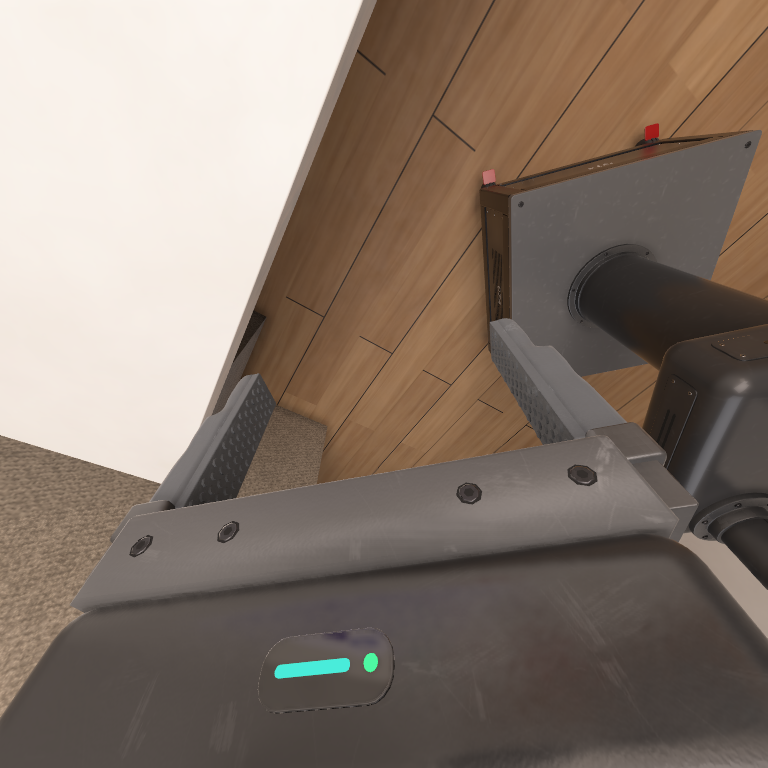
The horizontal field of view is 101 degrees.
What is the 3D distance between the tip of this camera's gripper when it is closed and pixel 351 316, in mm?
973

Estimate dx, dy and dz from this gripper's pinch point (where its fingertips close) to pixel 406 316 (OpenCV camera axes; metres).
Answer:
(0.083, -0.226, 0.945)

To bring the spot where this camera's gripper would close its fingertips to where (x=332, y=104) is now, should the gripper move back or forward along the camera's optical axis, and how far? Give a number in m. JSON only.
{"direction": "forward", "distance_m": 0.113}

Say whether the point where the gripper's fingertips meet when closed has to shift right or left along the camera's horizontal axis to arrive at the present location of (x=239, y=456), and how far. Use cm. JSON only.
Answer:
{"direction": "left", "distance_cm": 5.3}

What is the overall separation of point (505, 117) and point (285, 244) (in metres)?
0.676

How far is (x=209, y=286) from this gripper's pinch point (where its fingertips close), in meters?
0.248

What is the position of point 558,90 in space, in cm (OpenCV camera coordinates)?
(42.7, -71.8, 77.3)

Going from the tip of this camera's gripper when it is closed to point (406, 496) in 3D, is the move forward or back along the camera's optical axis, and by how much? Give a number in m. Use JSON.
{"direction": "back", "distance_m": 0.091}

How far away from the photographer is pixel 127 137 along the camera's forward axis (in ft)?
0.809

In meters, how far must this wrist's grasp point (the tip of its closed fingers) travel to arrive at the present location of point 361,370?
1.071

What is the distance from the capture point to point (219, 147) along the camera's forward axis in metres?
0.251

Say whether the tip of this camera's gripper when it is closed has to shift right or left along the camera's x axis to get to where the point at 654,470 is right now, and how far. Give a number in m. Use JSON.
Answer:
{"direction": "right", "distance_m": 0.064}

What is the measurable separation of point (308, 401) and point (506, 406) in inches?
32.69

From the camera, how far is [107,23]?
21.3 centimetres

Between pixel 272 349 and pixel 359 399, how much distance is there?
0.389 metres

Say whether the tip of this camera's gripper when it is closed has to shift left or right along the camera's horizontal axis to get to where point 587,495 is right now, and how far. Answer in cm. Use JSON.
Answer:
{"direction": "right", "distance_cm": 4.0}

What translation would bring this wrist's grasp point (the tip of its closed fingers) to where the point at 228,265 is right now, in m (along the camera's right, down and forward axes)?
(-0.144, -0.104, 0.148)

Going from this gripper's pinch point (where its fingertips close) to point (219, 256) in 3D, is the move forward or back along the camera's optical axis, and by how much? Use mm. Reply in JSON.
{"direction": "forward", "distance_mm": 143}

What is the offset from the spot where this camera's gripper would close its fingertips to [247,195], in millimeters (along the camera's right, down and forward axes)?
(-112, -152, 116)

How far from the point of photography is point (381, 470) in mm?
1552
